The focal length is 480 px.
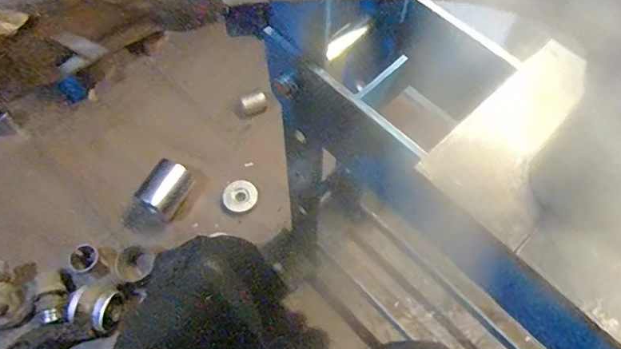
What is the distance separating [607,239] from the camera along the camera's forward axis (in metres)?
0.360

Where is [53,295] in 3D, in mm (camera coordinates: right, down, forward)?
(-497, 233, 924)

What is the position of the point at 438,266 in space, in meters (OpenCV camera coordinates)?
(0.256, 0.184, 0.957)

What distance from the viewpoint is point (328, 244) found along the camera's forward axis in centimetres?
96.8

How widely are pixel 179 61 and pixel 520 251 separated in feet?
3.412

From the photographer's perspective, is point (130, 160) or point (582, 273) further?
point (130, 160)

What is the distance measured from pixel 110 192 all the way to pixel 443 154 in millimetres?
938

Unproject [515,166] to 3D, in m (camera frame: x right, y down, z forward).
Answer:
(0.167, -0.007, 0.390)

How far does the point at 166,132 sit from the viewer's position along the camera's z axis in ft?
3.782

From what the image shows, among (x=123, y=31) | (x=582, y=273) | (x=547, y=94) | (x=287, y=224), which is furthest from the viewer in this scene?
(x=287, y=224)

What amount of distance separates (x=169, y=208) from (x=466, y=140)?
746 millimetres

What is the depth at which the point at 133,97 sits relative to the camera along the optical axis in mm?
1182

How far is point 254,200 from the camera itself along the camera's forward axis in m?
1.039

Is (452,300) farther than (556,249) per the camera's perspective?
Yes

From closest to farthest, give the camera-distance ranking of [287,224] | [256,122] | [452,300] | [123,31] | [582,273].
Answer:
[123,31]
[582,273]
[452,300]
[287,224]
[256,122]

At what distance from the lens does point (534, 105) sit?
1.385ft

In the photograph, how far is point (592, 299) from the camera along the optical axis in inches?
13.34

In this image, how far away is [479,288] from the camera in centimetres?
93.1

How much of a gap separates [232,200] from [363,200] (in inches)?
11.06

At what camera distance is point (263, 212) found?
102.6cm

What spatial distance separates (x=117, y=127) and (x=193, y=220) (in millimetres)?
342

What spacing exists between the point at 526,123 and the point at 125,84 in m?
1.021

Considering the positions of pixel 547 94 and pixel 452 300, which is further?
pixel 452 300
